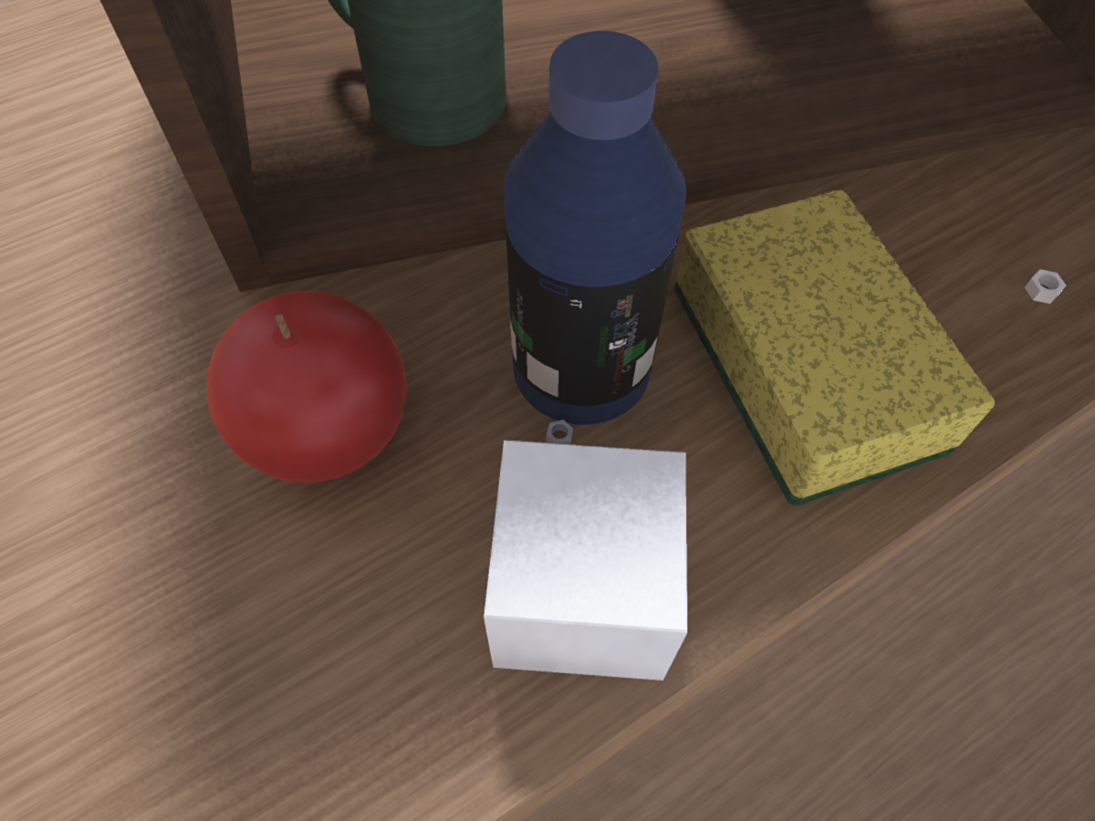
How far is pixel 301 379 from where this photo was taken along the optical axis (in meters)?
0.286

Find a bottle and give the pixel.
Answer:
(591, 233)

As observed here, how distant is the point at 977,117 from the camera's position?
0.423 m

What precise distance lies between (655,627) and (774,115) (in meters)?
0.284

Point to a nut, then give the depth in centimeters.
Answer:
[559,427], 34.6 centimeters

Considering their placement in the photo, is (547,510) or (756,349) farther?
(756,349)

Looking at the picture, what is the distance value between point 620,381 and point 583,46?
12.7 centimetres

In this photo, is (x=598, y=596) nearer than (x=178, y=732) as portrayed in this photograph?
Yes

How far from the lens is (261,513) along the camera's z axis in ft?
1.079

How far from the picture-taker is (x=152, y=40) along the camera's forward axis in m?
0.276

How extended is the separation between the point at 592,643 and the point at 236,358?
151 millimetres

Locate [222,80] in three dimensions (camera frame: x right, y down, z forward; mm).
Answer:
(-141, -143, 372)

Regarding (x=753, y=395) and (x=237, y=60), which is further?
(x=237, y=60)

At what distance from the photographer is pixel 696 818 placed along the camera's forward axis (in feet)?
3.010

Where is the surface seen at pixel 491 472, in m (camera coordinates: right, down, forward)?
(-0.022, 0.025, 0.338)

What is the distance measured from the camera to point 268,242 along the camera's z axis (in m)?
0.379

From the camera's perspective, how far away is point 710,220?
407 millimetres

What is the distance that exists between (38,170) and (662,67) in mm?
314

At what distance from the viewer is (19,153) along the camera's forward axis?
0.426 meters
